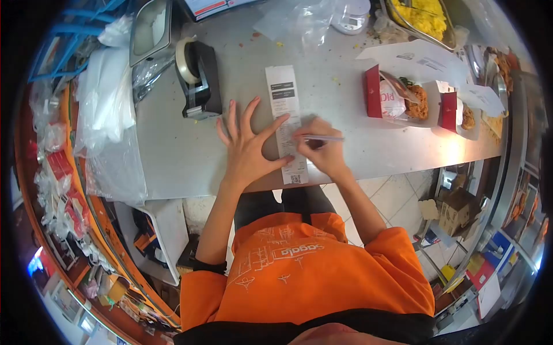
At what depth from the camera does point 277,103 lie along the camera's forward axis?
336 mm

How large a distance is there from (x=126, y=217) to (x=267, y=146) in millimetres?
1425

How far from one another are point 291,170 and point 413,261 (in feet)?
1.032

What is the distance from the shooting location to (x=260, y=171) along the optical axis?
1.120 feet

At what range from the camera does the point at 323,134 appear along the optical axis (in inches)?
11.84

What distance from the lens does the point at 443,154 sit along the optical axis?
0.377 meters

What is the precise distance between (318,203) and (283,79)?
38.0cm

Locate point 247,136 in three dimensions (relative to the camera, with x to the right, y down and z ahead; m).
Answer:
(-0.068, -0.070, 0.329)

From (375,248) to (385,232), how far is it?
0.045 metres

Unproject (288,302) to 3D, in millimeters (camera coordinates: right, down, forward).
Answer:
(8, 176, 194)

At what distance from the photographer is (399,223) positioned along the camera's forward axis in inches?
54.38

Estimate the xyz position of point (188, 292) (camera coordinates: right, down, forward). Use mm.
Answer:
(-182, 232, 249)

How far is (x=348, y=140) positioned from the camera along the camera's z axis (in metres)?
0.363

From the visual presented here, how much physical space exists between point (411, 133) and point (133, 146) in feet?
2.363

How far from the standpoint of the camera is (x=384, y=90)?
0.285m

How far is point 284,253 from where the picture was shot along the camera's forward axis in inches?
11.14

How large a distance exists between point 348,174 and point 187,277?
0.390m

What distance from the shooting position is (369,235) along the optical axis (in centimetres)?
34.8

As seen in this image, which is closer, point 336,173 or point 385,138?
point 336,173
